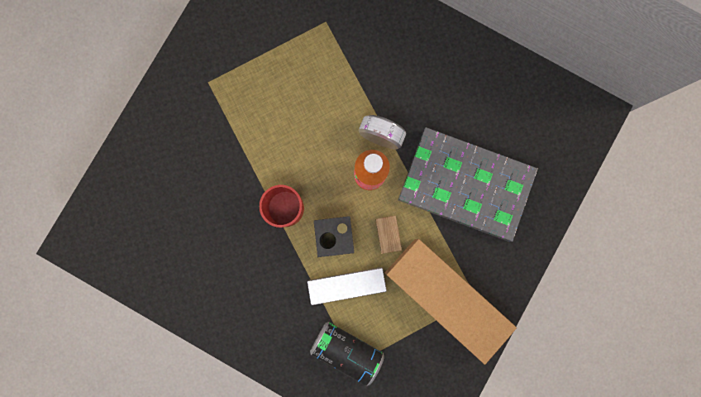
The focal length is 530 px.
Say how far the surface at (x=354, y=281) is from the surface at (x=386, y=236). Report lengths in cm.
~10.6cm

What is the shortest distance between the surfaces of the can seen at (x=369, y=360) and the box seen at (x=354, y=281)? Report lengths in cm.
~3.7cm

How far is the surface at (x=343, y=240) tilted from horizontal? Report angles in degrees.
~0°

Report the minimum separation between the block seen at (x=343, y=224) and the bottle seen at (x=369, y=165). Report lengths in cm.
~6.1cm

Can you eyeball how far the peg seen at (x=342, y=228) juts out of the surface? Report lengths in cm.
~0.9cm

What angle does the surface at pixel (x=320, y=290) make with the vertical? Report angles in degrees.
~90°

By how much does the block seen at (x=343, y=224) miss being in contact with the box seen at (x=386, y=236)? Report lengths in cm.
~4.8cm

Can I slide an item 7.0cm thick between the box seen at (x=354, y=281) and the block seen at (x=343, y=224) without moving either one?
no

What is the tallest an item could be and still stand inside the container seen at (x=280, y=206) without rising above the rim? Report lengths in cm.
~7.0cm

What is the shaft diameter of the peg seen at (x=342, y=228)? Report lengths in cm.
~1.8cm

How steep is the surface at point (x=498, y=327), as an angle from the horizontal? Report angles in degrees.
~0°

